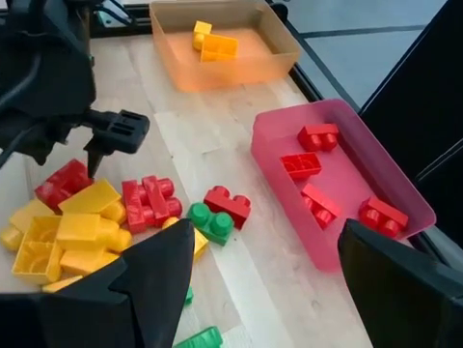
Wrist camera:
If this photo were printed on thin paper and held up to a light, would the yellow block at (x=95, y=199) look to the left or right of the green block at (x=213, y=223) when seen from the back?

right

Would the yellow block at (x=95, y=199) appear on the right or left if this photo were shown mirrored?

right

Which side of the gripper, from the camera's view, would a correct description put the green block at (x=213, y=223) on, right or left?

left

